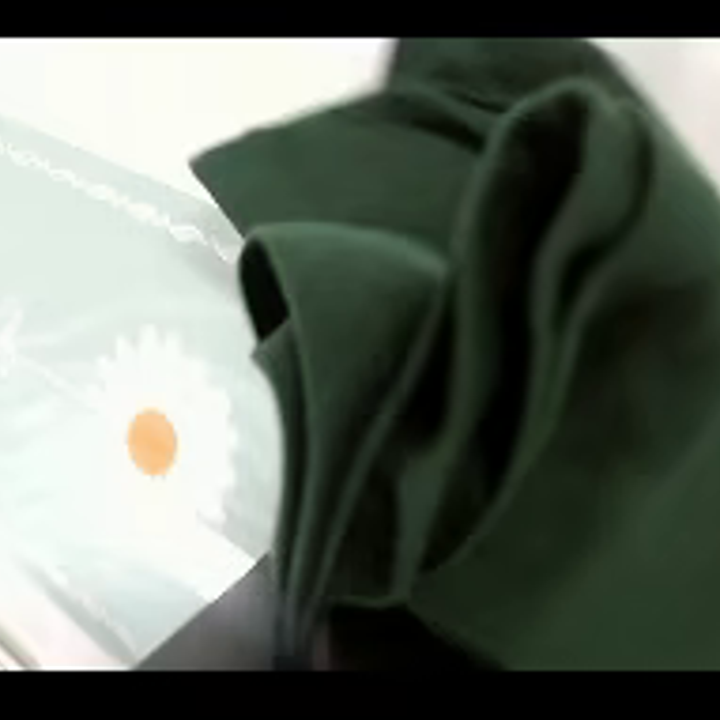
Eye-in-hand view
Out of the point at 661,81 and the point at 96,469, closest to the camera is the point at 661,81.
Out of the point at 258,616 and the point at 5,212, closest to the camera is the point at 258,616.
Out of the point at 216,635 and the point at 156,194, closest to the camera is the point at 216,635.
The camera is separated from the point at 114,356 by 19.6 in.
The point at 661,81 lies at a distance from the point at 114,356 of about 12.6 in.
